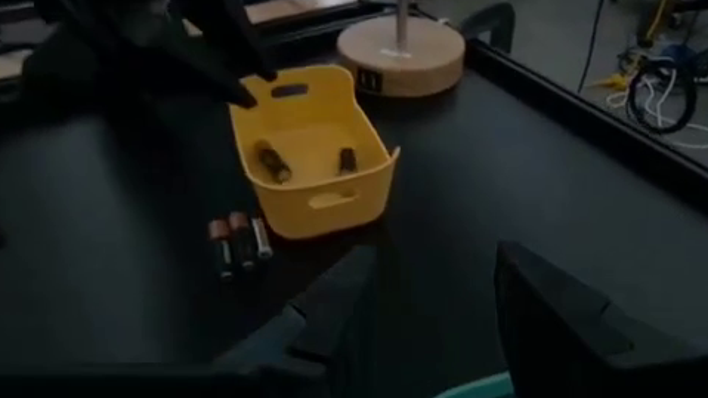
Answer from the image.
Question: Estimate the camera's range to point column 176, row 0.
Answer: 0.308 meters.

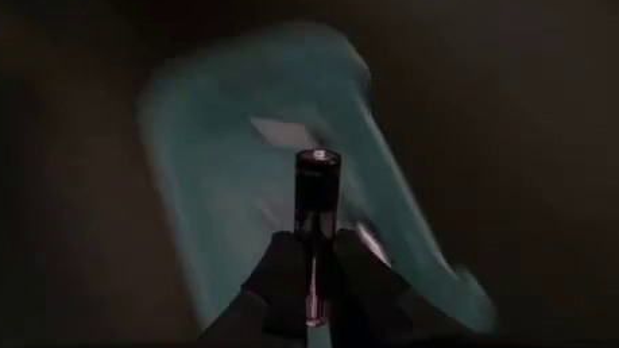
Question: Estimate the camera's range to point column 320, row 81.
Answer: 0.225 meters.

